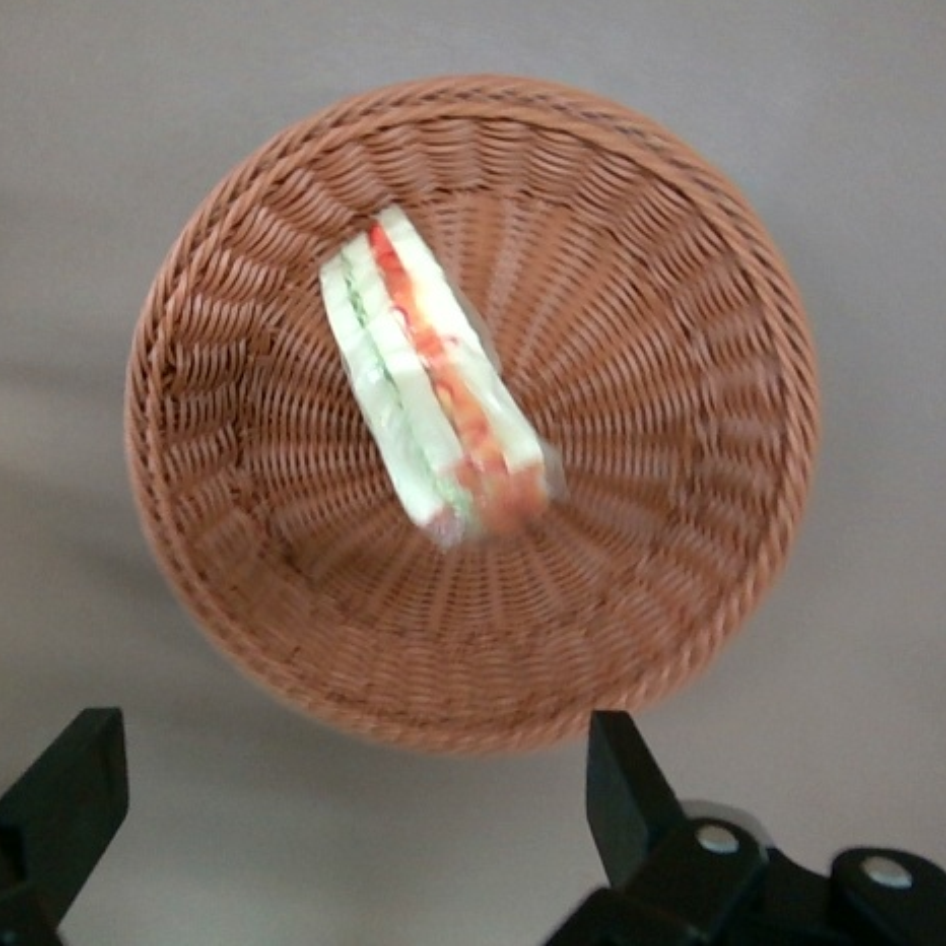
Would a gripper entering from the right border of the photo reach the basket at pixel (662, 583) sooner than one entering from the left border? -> yes
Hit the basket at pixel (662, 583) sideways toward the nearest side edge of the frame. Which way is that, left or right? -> right
